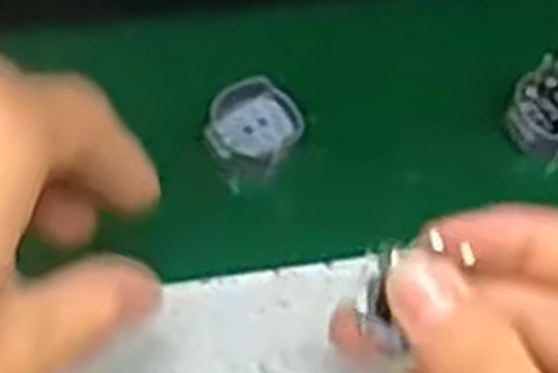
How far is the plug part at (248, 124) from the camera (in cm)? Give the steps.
Endpoints: (204, 128), (305, 128)
True size ≈ 3.1 cm
Apparent size = 305 - 204 = 101 px
Focal length ≈ 1310 px
Distance from the camera = focal length × true size / apparent size = 1310 × 3.1 / 101 = 40.2 cm
